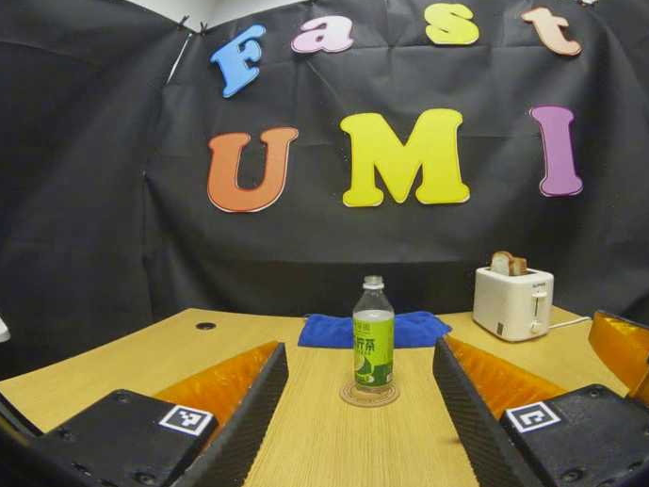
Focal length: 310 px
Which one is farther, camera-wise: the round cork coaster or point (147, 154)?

Point (147, 154)

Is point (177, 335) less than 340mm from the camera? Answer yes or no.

No

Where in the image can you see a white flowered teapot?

I can't tell, because I don't see any white flowered teapot.

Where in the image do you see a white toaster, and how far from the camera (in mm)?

(514, 302), 495mm

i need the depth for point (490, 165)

695mm

